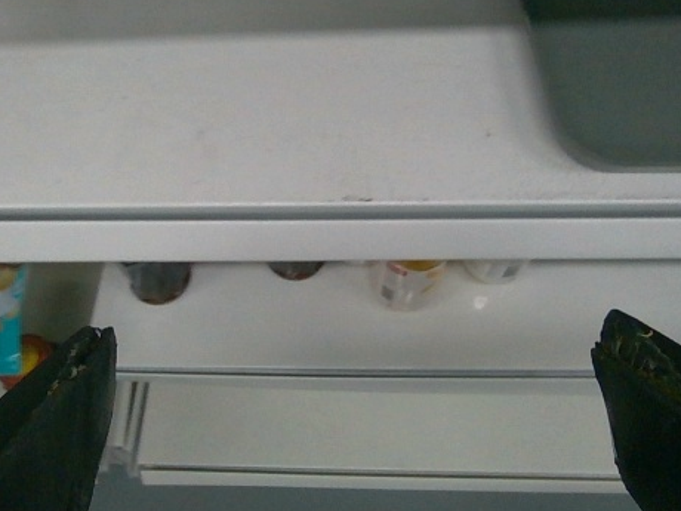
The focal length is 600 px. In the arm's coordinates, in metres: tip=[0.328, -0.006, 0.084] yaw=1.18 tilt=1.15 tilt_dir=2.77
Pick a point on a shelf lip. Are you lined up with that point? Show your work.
Shelf lip: pixel (253, 240)
Where the gripper would land if lowered vertically: (346, 505)
Offset right in the image ≈ -0.039 m
Offset up in the image ≈ 0.127 m
Image right, in the arm's axes = (cos(yaw), sin(yaw)) = (cos(1.18), sin(1.18)) = (0.381, 0.925)
Image up, in the arm's axes = (-sin(yaw), cos(yaw)) = (-0.925, 0.381)
Move = offset right × image right + offset up × image up = -0.039 × (0.381, 0.925) + 0.127 × (-0.925, 0.381) = (-0.132, 0.012) m
Goal = tip + move = (0.328, -0.006) + (-0.132, 0.012) = (0.196, 0.006) m
Distance to move = √((-0.132)² + 0.012²) = 0.133 m
Lined up (within 0.02 m)? 0.133 ≥ 0.02, so no
